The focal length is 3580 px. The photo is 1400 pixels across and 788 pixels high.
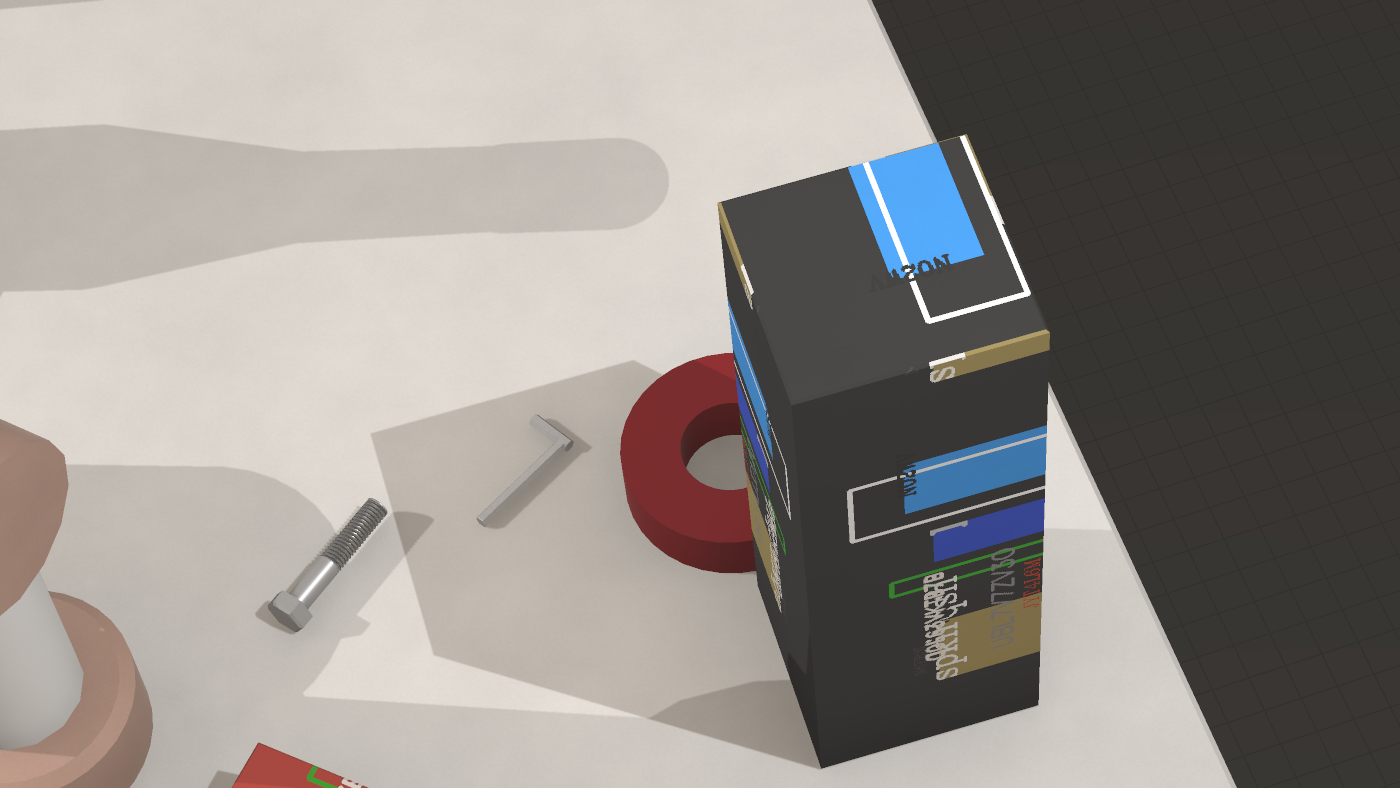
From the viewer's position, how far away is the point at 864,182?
36.96 inches

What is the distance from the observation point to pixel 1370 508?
1866 mm

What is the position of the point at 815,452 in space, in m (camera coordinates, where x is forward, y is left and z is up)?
(0.926, -0.030, -0.015)

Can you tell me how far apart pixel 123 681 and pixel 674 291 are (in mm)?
228

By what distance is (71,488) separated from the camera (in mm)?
1148

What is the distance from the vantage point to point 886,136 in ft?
3.943

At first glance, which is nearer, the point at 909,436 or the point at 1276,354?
the point at 909,436

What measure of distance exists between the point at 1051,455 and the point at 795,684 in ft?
0.386

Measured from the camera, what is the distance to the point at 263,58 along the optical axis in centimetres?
123.7

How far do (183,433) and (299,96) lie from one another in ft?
0.454

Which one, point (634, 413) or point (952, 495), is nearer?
point (952, 495)

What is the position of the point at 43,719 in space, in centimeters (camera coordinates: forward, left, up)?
(105.2, 19.3, -9.6)

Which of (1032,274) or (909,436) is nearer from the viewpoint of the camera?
(909,436)

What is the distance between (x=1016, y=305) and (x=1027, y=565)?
0.118m

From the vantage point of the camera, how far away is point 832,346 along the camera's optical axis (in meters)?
0.912

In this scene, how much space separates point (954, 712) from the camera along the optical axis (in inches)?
42.13

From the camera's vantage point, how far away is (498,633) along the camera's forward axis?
1109 millimetres

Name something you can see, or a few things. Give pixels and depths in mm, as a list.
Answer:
- box [892, 444]: 933 mm
